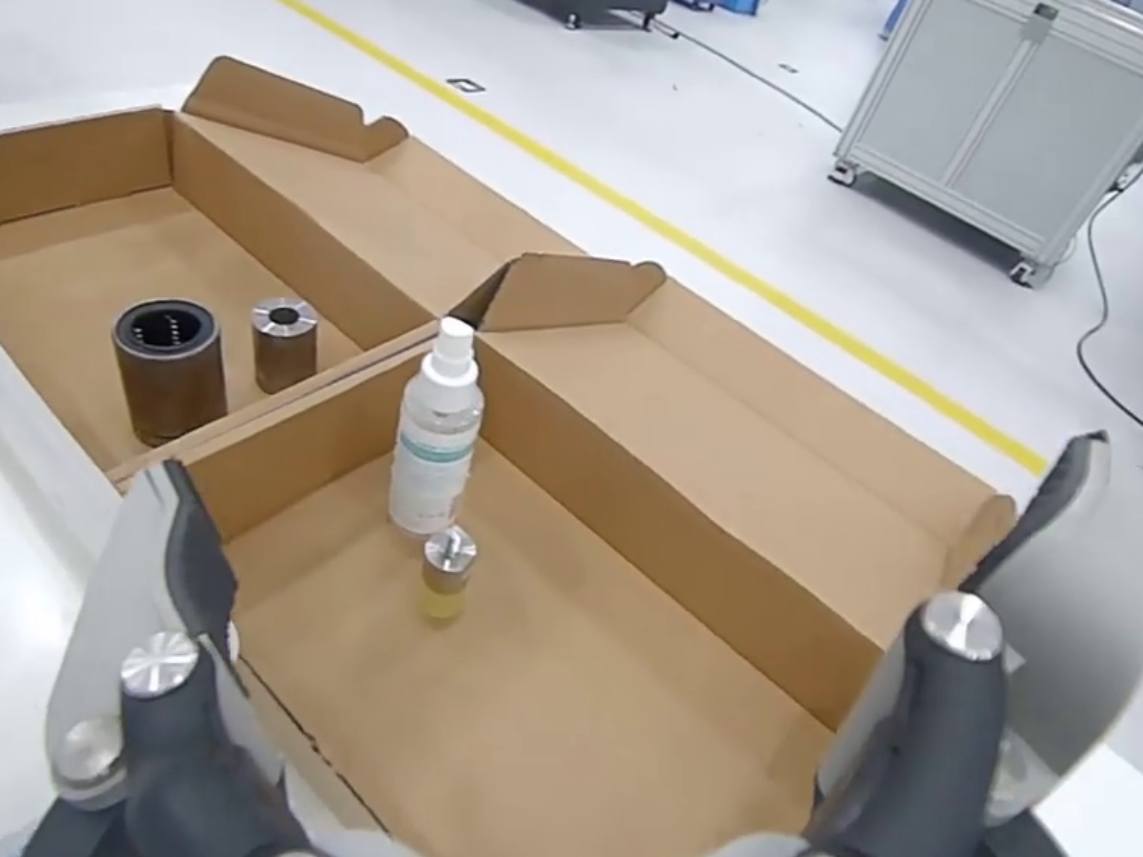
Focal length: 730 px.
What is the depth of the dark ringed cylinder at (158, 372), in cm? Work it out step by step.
True size ~ 5.0 cm
Edges: (122, 380), (221, 359)
Size in pixels = sqrt((221 - 122)**2 + (380 - 359)**2) = 101 px
Distance = focal length * true size / size in pixels = 730 * 5.0 / 101 = 36.1 cm
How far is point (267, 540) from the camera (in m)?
0.390
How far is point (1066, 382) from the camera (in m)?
2.238
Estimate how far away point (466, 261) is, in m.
0.599
